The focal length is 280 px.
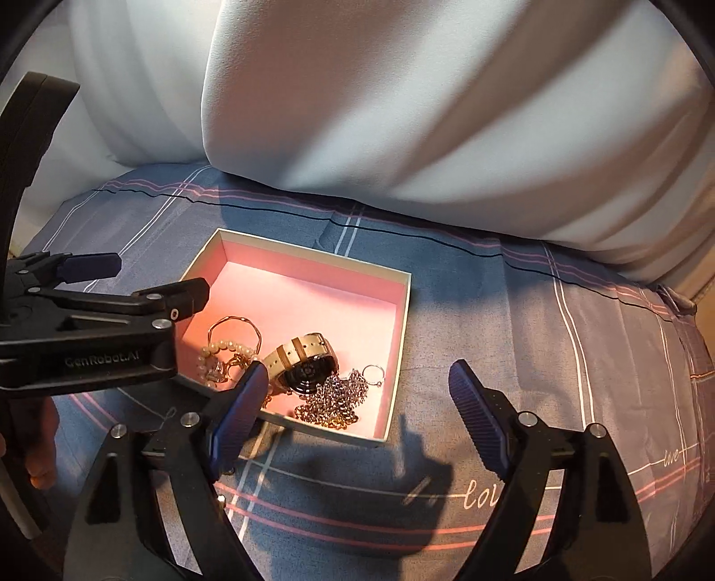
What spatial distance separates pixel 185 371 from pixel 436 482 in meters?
0.232

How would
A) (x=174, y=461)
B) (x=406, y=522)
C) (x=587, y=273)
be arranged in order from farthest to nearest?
(x=587, y=273) → (x=406, y=522) → (x=174, y=461)

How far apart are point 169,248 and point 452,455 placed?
1.281ft

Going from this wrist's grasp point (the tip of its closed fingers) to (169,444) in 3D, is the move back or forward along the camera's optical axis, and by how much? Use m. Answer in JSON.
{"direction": "back", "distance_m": 0.074}

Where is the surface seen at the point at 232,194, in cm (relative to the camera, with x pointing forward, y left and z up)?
(37.3, 19.1, 14.5)

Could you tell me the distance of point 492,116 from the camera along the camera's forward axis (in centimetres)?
17.7

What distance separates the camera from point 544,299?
29.7cm

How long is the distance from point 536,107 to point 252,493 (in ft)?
1.272

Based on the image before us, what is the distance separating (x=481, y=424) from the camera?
80mm

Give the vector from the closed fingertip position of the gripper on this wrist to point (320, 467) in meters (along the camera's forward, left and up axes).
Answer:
(0.046, 0.028, -0.099)

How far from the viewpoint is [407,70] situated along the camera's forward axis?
0.147 meters

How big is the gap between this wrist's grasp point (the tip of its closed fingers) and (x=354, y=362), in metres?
0.111

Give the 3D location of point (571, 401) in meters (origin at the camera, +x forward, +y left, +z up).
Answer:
(0.203, -0.225, -0.118)

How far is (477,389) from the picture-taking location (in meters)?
0.090

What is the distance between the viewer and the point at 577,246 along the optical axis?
1.048 feet

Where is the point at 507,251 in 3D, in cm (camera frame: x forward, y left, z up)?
(34.2, -21.3, 5.2)

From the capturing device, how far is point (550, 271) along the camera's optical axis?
0.328 m

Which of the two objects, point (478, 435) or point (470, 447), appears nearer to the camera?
point (478, 435)

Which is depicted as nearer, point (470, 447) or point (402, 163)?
point (470, 447)

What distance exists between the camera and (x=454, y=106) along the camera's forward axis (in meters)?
0.163

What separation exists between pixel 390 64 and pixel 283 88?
82 millimetres

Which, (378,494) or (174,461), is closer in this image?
(174,461)

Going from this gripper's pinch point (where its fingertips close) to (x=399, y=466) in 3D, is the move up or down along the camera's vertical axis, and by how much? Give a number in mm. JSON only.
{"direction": "down", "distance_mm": 100}

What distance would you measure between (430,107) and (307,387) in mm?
238

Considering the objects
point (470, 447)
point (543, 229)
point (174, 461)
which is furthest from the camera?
point (543, 229)

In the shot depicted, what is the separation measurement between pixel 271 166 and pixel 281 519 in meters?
0.344

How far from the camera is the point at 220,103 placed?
0.542 ft
